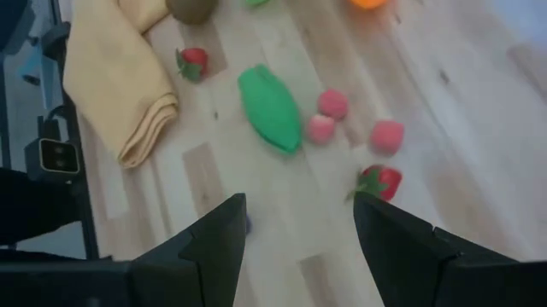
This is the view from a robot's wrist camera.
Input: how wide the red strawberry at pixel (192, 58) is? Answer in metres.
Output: Around 0.032 metres across.
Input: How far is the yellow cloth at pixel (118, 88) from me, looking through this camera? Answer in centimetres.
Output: 34.7 centimetres from the camera.
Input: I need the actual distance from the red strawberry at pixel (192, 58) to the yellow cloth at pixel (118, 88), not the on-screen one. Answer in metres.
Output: 0.113 metres
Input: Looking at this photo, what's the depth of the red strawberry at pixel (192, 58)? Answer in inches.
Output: Around 12.3 inches.
